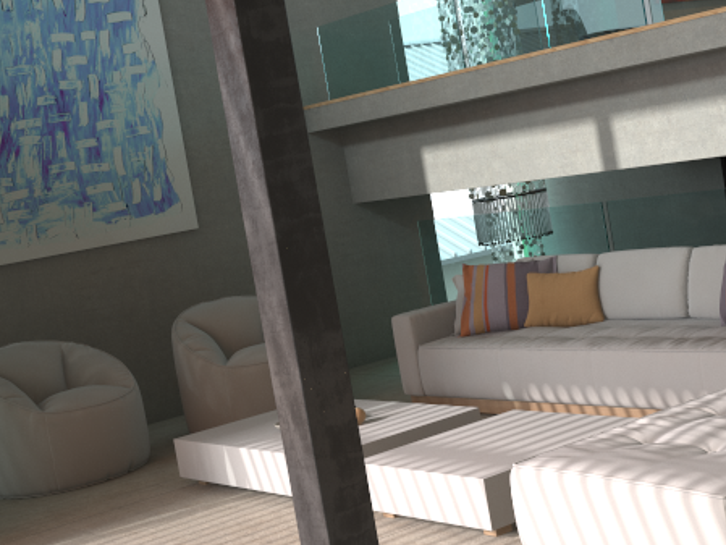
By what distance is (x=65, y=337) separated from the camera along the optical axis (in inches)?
375

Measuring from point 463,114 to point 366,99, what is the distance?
2.50 feet

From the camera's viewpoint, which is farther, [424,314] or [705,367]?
[424,314]

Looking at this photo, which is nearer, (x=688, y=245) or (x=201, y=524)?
(x=201, y=524)

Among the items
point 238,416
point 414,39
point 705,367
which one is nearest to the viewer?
point 705,367

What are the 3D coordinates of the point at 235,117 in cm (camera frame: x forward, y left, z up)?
(307, 27, 33)

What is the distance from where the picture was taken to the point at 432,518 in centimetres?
572

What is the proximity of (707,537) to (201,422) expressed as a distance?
4.96 metres

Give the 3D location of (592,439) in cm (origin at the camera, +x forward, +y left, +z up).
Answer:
(498, -80, -58)

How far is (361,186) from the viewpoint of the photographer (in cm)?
1064

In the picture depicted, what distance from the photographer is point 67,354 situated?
8699 mm

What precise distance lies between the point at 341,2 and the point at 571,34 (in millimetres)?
2870

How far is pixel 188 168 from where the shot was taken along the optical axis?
10044mm

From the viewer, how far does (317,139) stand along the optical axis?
10.6 metres

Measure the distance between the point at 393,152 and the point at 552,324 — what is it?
261cm

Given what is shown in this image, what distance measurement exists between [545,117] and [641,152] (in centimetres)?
84

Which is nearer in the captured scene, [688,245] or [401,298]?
[688,245]

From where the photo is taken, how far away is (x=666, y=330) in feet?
23.2

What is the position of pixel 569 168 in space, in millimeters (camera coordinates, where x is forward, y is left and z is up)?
(8712, -1274, 637)

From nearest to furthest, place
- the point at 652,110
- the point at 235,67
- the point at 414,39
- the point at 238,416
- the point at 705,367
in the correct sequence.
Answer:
the point at 235,67, the point at 705,367, the point at 652,110, the point at 238,416, the point at 414,39

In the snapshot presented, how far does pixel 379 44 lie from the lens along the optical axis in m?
9.98

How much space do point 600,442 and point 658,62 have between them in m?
3.55

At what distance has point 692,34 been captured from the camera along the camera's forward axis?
23.9ft
